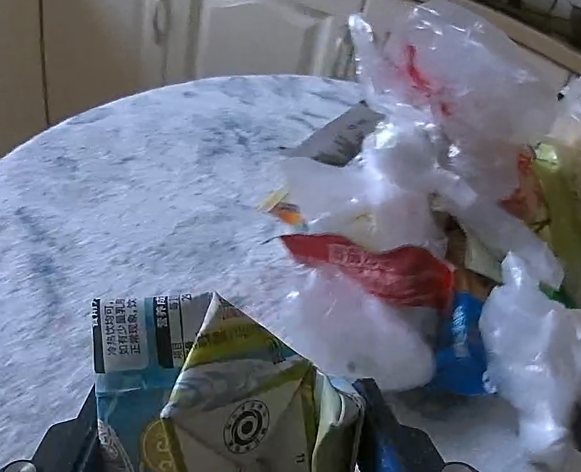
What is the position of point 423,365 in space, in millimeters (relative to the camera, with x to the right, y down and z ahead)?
(47, 44, 152)

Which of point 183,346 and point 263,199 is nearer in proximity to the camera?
point 183,346

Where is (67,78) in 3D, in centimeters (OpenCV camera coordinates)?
(-57.8, -42.9, 107.7)

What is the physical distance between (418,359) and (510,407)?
0.266 feet

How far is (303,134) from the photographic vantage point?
12.93 inches

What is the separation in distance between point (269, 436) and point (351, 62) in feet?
2.735

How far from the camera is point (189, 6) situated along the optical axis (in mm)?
861

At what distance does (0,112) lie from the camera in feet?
3.276

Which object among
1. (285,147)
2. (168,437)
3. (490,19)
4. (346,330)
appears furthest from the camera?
(490,19)

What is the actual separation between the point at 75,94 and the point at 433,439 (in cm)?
121.5

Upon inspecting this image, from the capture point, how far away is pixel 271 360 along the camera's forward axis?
9.6cm

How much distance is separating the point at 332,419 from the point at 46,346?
124 mm

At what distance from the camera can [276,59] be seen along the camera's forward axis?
2.867 ft

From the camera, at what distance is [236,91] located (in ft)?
1.188

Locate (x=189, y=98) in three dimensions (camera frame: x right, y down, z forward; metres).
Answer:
(-0.075, -0.106, 0.337)

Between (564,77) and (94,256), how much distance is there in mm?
809

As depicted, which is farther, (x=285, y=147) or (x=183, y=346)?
(x=285, y=147)

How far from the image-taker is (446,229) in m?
0.170

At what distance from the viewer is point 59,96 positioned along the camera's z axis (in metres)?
1.124

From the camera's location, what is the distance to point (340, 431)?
0.095 m

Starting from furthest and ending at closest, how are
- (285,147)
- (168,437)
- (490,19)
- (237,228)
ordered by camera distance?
(490,19), (285,147), (237,228), (168,437)

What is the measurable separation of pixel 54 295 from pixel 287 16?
2.554ft
